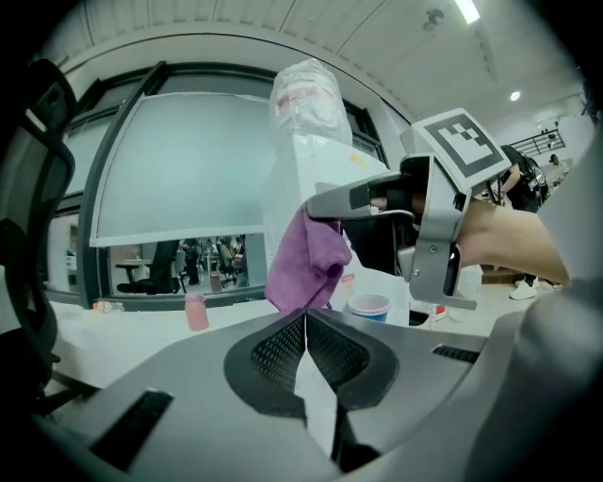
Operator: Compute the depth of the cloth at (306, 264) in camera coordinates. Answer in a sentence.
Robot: Seen from the camera, the cloth at (306, 264) lies at a depth of 157mm.
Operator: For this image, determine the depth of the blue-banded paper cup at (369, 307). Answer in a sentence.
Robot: Looking through the camera, the blue-banded paper cup at (369, 307) is about 202mm away.
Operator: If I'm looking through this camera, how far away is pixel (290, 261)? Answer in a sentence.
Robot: Along the camera's viewing axis, pixel (290, 261) is 161mm out.
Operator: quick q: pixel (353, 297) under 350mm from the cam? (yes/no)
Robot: yes
